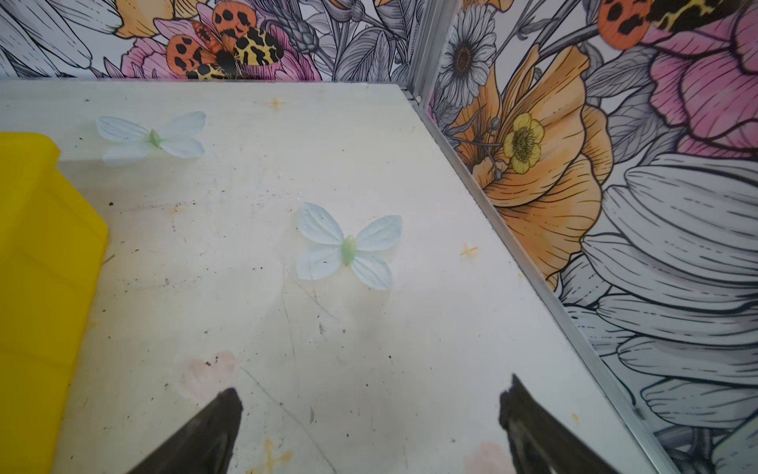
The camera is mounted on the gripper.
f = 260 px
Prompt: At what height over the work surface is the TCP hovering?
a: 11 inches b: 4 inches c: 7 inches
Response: b

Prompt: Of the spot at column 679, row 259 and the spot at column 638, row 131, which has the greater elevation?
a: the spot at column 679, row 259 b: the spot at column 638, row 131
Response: b

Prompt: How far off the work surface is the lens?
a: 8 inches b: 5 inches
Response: a

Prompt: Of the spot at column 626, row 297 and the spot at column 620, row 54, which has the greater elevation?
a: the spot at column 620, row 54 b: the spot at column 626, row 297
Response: a

